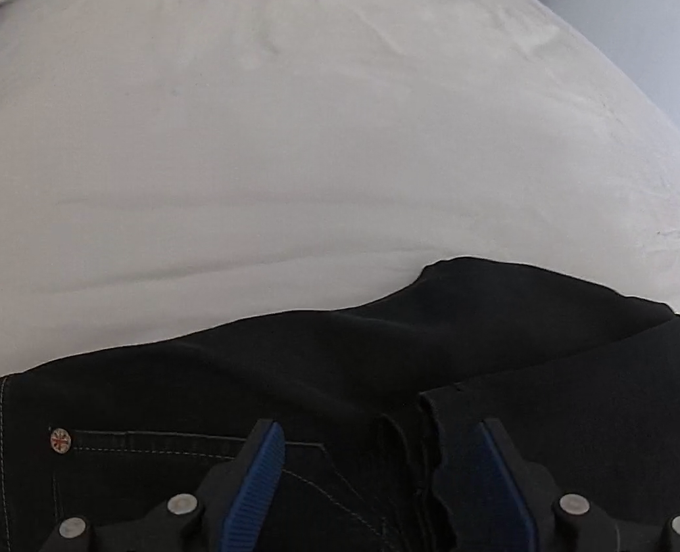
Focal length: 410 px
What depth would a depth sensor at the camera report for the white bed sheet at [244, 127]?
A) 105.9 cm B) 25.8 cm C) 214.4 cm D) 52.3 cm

B

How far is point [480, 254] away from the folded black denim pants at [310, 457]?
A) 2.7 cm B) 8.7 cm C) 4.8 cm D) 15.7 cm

D

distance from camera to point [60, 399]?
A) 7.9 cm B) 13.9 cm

B

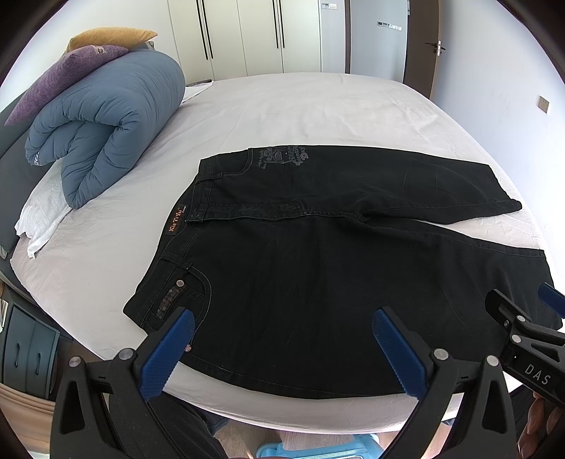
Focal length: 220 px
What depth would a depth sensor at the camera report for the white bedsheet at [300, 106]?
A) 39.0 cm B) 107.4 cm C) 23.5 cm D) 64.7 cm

D

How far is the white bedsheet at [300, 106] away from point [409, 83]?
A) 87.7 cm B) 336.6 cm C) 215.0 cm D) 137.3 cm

C

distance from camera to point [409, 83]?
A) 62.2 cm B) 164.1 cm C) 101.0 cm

B

